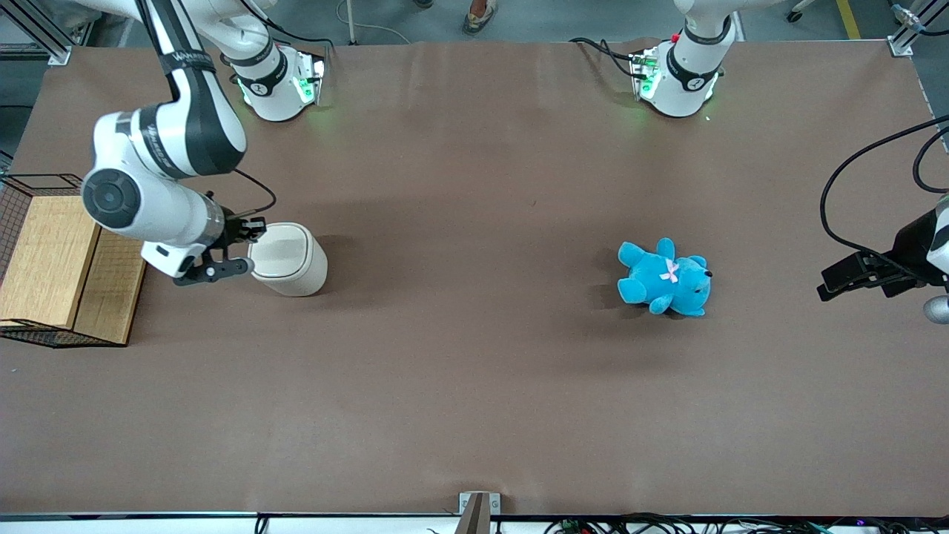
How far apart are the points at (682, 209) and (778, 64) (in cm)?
55.1
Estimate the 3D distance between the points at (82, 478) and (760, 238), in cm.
155.3
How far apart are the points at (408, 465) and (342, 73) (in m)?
1.029
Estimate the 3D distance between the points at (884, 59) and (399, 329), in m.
1.496
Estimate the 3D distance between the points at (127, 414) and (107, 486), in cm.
14.1
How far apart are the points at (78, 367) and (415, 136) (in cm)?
92.7
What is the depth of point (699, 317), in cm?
106.8
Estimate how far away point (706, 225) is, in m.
1.163
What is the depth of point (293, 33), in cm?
246.3
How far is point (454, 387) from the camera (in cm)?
104.4
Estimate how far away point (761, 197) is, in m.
1.193
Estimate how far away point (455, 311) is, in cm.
110.2
